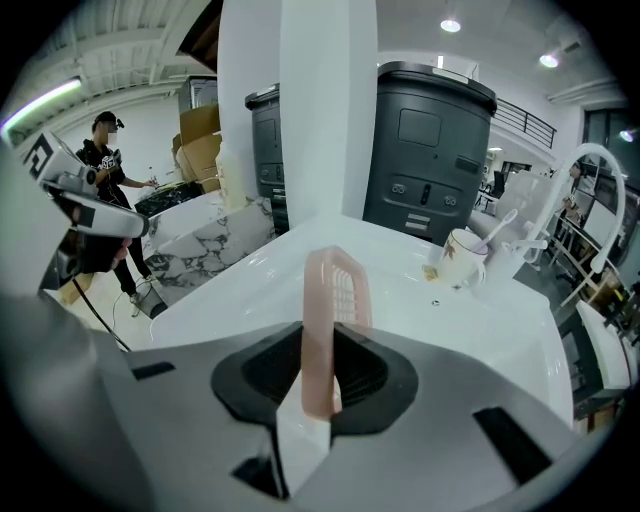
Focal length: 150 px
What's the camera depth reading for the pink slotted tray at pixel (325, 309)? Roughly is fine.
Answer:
The depth is 10 cm.
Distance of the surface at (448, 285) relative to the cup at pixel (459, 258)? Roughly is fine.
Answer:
roughly 7 cm
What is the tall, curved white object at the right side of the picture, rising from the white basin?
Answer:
It is a white faucet with a curved, arching spout.
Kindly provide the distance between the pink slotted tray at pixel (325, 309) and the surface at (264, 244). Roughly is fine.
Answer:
Just about 57 cm.
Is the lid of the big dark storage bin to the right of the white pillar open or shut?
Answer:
The lid of the bin is shut.
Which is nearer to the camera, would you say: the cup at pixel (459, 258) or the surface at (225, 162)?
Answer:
The cup at pixel (459, 258) sits closer.
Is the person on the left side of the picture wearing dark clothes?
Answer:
Yes, the person on the left is wearing dark clothes.
